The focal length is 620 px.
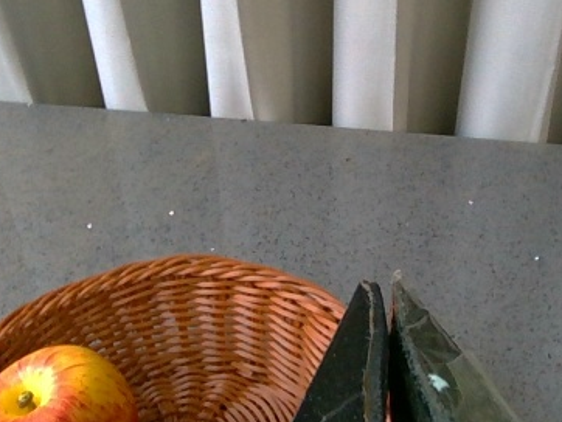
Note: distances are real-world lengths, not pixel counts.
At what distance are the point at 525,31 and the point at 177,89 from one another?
0.356 m

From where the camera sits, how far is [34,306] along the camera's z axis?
350 millimetres

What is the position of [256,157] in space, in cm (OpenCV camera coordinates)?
(-2.2, -5.2, 59.5)

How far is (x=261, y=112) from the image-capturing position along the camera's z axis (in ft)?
2.092

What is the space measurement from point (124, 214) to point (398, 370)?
1.531 ft

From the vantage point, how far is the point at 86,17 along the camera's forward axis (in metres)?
0.614

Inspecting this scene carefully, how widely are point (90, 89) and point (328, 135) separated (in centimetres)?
27.9

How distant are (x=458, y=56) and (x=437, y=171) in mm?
124

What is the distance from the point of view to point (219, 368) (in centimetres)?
37.5

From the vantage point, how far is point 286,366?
14.02 inches

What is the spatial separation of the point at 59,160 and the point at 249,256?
23.6 cm

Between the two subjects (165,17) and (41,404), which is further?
(165,17)

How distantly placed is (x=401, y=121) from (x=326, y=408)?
0.569 meters

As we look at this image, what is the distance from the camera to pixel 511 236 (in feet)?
1.600

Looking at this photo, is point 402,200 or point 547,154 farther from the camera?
point 547,154

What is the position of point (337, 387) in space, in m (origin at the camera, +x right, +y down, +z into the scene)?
(0.007, 0.021, 0.075)

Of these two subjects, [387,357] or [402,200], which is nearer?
[387,357]

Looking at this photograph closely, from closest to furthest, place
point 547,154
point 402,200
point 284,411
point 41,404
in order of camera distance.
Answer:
point 41,404
point 284,411
point 402,200
point 547,154

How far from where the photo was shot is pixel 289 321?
0.345m

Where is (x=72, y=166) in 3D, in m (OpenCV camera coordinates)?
(-0.194, -0.042, 0.591)

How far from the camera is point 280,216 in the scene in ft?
1.698

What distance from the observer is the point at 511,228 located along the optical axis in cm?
49.5

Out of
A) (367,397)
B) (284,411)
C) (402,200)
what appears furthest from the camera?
(402,200)
